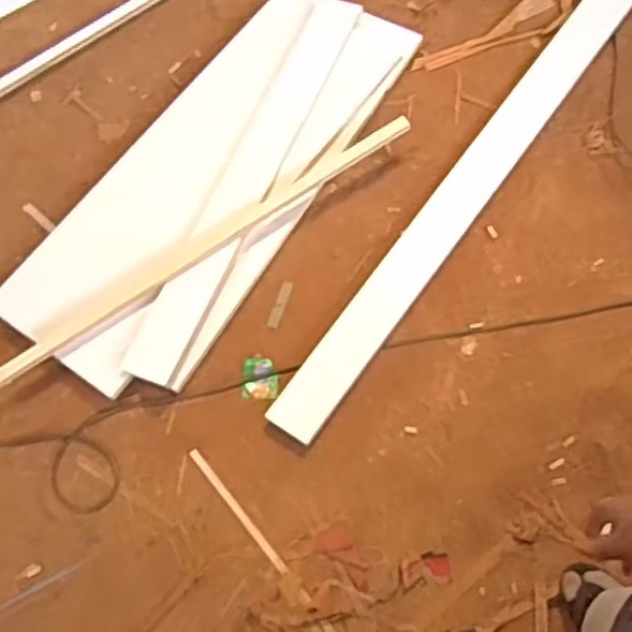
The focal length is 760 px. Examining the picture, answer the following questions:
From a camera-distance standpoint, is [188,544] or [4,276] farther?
[4,276]

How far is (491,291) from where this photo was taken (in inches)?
58.28

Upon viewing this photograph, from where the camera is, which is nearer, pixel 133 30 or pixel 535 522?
pixel 535 522

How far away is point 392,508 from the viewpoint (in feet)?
4.44

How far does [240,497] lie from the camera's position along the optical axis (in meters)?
1.41

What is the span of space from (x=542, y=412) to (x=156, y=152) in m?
1.00

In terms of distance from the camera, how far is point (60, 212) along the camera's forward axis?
1741mm

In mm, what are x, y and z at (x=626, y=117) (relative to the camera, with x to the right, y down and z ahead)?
(670, -429, 1609)

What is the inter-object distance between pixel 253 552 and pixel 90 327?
54.4 cm

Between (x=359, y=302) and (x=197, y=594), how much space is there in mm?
622

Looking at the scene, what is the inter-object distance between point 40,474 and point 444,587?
30.95 inches

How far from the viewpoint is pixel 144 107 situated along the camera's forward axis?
1.80m

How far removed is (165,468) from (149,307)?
31.8 centimetres

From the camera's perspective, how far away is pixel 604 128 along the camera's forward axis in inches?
62.73

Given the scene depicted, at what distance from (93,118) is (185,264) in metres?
0.47

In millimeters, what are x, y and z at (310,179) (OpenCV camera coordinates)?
(-8, -282, 1611)

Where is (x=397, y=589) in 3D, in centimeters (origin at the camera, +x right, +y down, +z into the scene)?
(14.3, 47.8, 130.1)

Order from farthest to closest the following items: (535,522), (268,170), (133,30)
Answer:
(133,30) > (268,170) > (535,522)

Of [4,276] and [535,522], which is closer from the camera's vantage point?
[535,522]

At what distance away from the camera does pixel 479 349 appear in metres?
1.44

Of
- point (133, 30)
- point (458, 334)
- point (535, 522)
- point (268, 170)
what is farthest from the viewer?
point (133, 30)

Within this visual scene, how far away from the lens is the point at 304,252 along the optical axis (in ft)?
5.15

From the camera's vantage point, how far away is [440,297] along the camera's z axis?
1.49m
